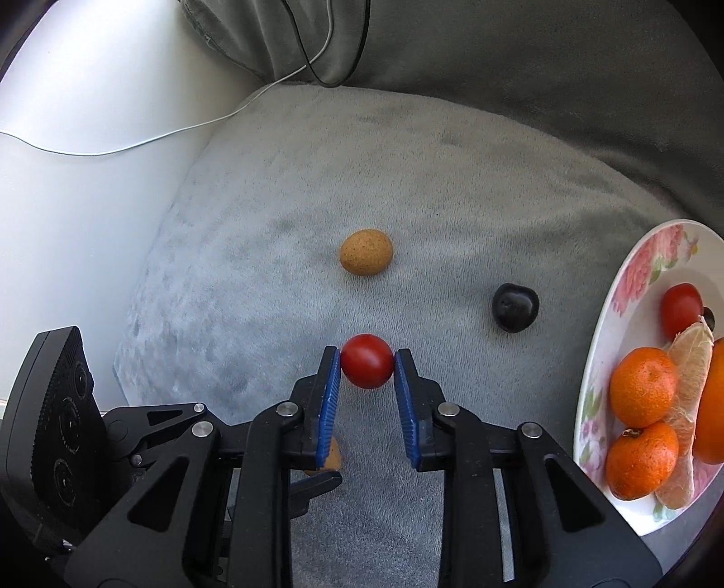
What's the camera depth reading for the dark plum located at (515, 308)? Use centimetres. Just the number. 11.8
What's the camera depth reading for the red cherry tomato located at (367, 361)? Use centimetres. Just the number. 11.6
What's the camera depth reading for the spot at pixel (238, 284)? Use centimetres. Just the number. 20.8
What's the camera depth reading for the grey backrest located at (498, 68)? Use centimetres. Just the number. 13.4
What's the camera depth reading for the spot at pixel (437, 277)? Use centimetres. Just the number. 15.0
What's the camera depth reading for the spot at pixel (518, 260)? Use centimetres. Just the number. 13.4
